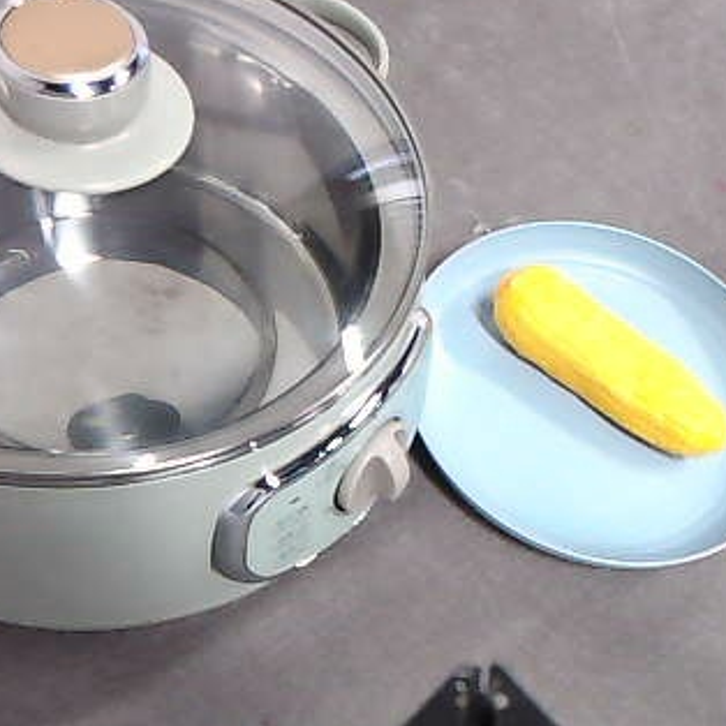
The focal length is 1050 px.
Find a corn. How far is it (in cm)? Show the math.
Pixel: (551, 320)
Opposite edges: (500, 282), (719, 448)
Size in the image = sqrt((719 - 500)^2 + (448 - 282)^2) = 275 px
True size: about 13.4 cm
Depth = focal length * true size / size in the image = 1050 * 13.4 / 275 = 51.2 cm
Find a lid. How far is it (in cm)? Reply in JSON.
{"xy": [79, 278], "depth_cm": 44.9}
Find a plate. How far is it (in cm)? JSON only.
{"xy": [551, 475], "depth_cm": 49.7}
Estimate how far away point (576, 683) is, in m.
0.46
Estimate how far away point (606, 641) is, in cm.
47.0
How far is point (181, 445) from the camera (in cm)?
32.2
